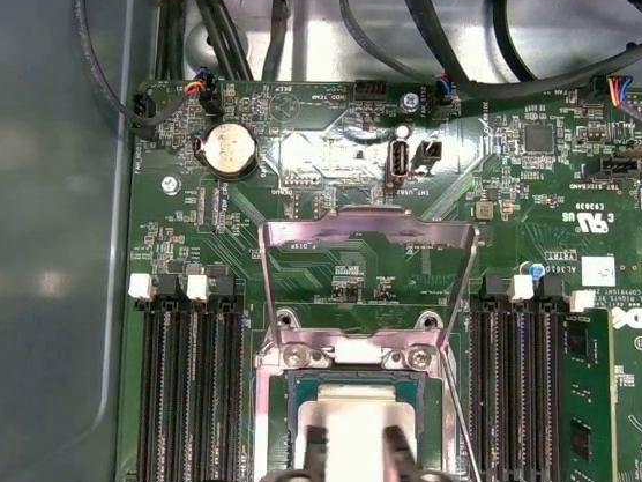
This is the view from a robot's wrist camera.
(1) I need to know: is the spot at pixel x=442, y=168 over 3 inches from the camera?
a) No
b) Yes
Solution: b) Yes
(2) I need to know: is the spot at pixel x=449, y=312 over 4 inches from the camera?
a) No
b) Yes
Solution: b) Yes
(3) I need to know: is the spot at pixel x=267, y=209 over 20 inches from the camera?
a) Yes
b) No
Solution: b) No
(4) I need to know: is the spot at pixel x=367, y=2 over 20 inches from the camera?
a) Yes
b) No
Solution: b) No
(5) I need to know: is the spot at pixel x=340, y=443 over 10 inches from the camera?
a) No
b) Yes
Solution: a) No
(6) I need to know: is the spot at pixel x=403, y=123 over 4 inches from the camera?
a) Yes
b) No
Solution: a) Yes
